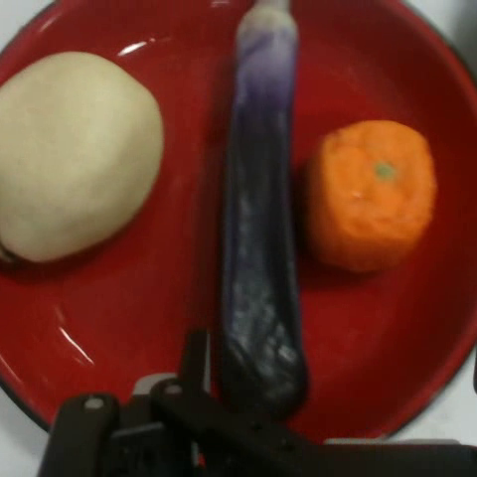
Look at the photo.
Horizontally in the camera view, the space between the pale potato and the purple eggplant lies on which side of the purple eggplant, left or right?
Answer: left
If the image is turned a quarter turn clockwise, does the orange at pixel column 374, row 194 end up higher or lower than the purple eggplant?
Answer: lower
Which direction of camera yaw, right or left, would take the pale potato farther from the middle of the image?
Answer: right
